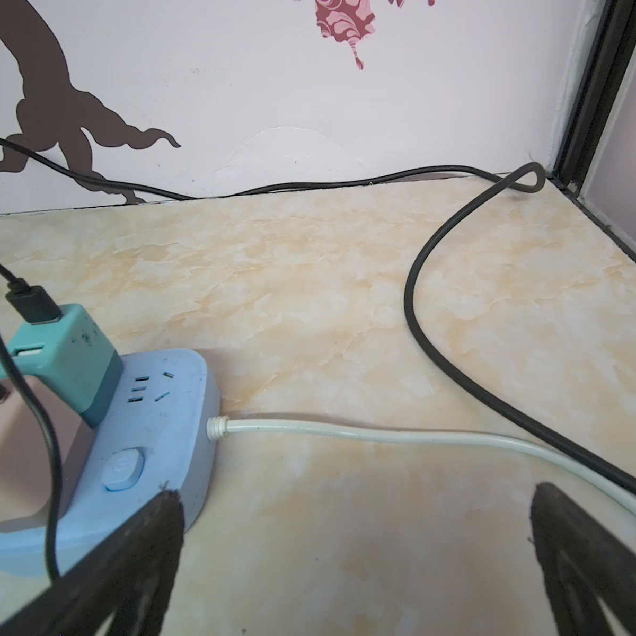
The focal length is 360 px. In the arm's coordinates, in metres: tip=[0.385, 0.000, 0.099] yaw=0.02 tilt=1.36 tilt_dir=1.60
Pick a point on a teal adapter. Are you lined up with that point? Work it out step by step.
Teal adapter: pixel (64, 352)
Where the gripper would land, going straight down: (370, 610)
Error right in the image: about -0.136 m
Error up in the image: about 0.071 m
Image right, in the arm's axes = (cos(yaw), sin(yaw)) = (cos(0.02), sin(0.02)) = (1.000, 0.020)
Image up, in the arm's axes = (-sin(yaw), cos(yaw)) = (-0.020, 1.000)
Move = error right * image right + error up * image up = -0.136 * (1.000, 0.020) + 0.071 * (-0.020, 1.000) = (-0.137, 0.068) m
New position = tip + move = (0.385, 0.000) + (-0.137, 0.068) = (0.248, 0.068) m
Length of the move = sqrt((-0.137)^2 + 0.068^2) = 0.153 m
Lined up (within 0.02 m)? 0.153 >= 0.02, so no
